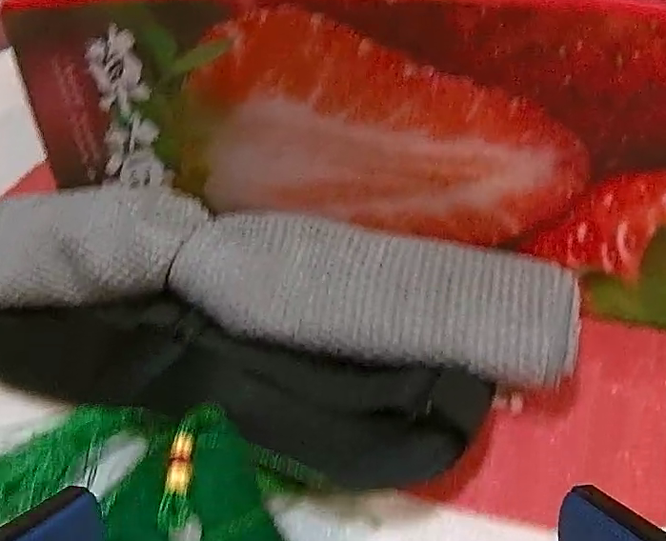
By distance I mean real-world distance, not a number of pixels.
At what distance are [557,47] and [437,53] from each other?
0.132 ft

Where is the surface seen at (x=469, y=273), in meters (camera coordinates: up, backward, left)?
(-0.001, -0.252, -0.049)

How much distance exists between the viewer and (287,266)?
26.8 cm

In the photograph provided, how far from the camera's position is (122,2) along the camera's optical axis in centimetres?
25.7

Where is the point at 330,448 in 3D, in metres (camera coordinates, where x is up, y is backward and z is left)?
(-0.058, -0.227, 0.001)

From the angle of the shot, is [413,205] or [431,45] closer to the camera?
[431,45]

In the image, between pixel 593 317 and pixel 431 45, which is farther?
pixel 593 317

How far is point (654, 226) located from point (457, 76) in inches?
3.47

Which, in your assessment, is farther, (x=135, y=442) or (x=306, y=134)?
(x=306, y=134)

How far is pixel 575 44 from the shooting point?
20.8cm

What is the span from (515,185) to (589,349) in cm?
7.1

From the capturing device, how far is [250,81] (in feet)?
0.858

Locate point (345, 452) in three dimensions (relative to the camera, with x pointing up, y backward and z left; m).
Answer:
(-0.059, -0.224, -0.004)

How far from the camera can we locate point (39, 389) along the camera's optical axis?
26.8cm

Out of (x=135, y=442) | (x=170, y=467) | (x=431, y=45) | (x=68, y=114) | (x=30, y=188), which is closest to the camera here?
(x=170, y=467)

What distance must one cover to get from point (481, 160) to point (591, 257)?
56 mm

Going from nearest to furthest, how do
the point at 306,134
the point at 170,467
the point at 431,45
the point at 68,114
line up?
the point at 170,467 < the point at 431,45 < the point at 306,134 < the point at 68,114

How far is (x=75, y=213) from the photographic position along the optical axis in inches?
11.81

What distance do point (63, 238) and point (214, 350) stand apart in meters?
0.088

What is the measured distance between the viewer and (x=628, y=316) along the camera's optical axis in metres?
0.267

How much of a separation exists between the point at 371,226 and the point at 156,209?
0.295 ft

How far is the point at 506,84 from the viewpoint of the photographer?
0.226 metres

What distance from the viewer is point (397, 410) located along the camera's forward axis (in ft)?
0.757
